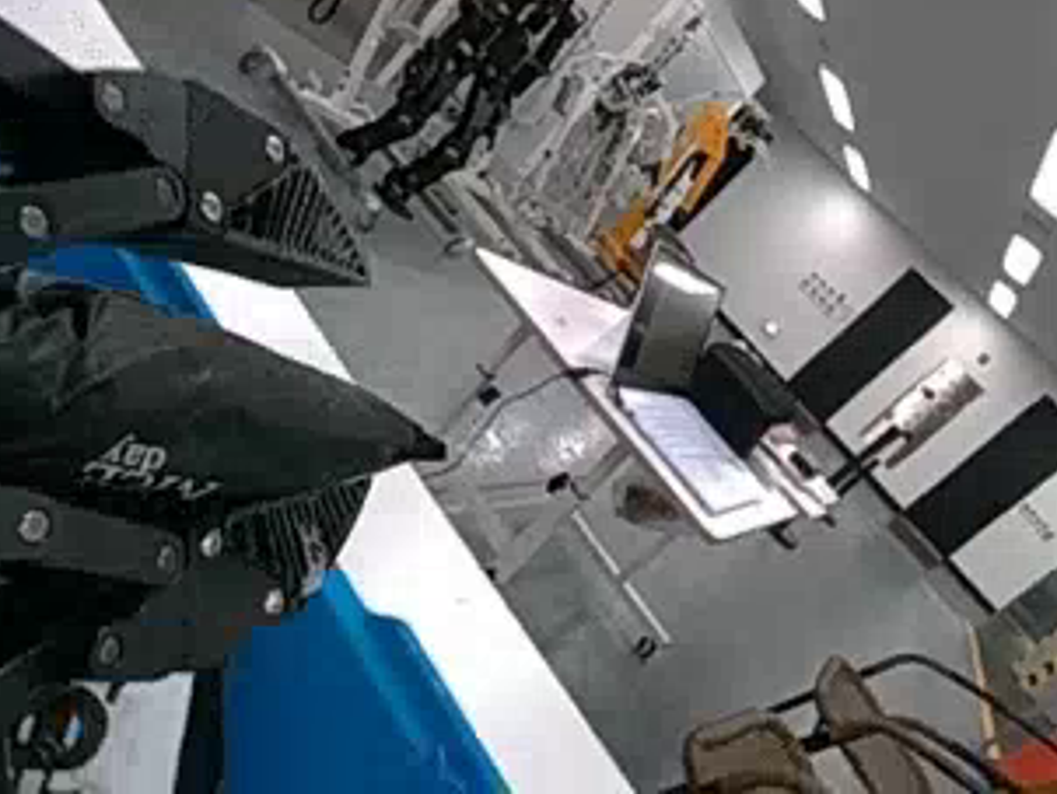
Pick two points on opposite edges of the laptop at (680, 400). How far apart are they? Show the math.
True size ≈ 37.6 cm
Endpoints: (652, 255), (700, 502)
Apparent size = √((700 - 652)² + (502 - 255)²) = 252 px
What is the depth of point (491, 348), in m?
3.150
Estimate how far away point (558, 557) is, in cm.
223.9
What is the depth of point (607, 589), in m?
2.318
